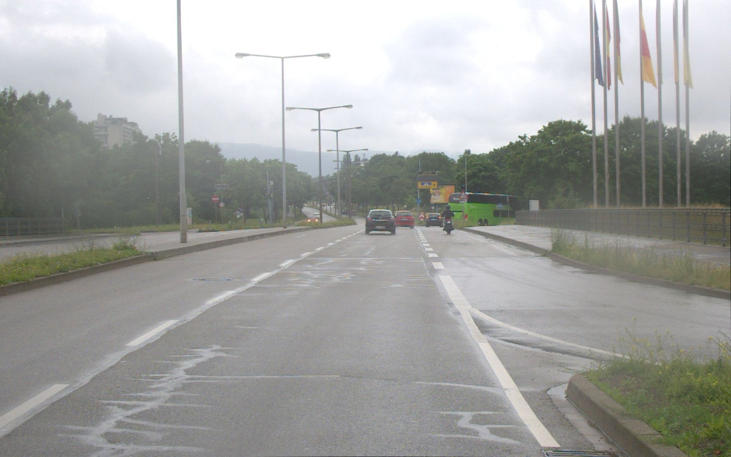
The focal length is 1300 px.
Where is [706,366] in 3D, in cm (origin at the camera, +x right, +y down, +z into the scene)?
(259, 107, 984)

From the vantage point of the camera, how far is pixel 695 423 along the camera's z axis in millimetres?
8211

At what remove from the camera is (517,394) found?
10.4 m

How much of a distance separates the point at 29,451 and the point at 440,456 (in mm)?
2457

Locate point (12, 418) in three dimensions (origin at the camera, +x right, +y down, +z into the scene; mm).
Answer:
(-2388, 1320, 8894)

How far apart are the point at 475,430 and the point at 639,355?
2.57m

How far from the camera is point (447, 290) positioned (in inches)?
893

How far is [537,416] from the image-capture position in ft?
30.6

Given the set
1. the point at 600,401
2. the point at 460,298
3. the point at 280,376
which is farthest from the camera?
the point at 460,298

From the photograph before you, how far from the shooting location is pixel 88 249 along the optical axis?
88.2ft

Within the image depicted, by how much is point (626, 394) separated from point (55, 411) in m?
4.05

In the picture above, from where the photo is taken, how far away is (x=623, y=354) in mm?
13084

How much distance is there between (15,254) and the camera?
25548 millimetres

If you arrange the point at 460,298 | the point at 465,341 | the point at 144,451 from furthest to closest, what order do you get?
1. the point at 460,298
2. the point at 465,341
3. the point at 144,451

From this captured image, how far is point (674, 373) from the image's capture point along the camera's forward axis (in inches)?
381

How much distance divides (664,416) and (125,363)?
17.6 feet

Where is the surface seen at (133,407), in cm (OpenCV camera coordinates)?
(-167, 132, 948)

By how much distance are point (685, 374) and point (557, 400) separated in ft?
3.29

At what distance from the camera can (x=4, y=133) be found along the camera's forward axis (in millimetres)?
79107

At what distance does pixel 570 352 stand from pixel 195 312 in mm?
5948

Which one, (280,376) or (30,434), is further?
(280,376)

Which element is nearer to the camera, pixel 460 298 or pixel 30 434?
pixel 30 434

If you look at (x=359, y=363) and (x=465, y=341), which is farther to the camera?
(x=465, y=341)
